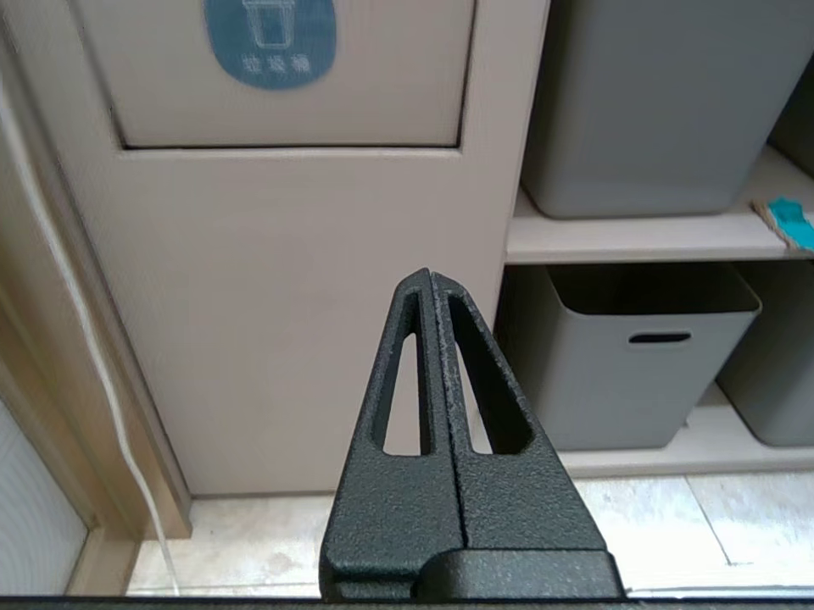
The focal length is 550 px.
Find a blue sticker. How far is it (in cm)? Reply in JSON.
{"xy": [270, 35], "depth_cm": 43.8}
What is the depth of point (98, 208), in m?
0.521
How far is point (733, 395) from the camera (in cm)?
95.5
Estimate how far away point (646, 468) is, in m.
0.892
